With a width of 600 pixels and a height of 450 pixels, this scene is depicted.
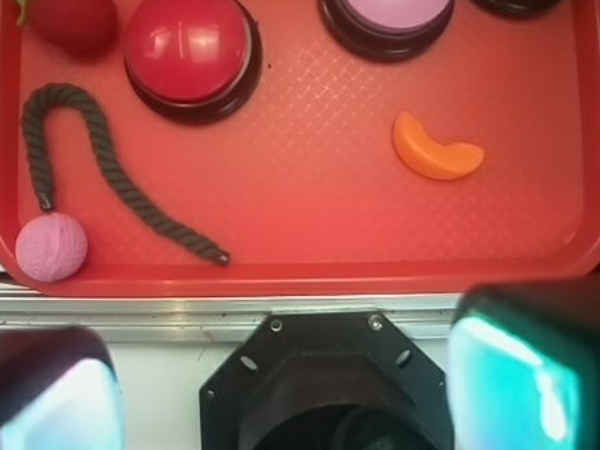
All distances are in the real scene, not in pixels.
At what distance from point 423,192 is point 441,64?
0.086m

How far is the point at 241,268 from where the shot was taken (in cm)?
28.7

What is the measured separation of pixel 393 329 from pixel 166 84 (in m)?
0.199

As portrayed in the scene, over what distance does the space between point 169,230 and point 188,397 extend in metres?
0.110

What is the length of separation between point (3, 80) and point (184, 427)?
0.258m

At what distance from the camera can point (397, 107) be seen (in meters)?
0.289

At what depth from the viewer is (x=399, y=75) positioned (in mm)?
289

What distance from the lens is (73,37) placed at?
258 millimetres

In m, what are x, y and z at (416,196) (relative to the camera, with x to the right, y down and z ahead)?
(0.076, -0.018, 0.291)

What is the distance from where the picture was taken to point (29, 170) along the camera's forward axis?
286mm

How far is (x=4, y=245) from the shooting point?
10.97 inches

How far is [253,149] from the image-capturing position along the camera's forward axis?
0.287m

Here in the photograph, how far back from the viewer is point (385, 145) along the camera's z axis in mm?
290

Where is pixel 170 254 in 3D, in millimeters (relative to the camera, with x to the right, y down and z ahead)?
(-84, 20, 289)

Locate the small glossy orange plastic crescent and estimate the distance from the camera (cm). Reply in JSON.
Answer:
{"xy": [434, 150], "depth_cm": 27.8}
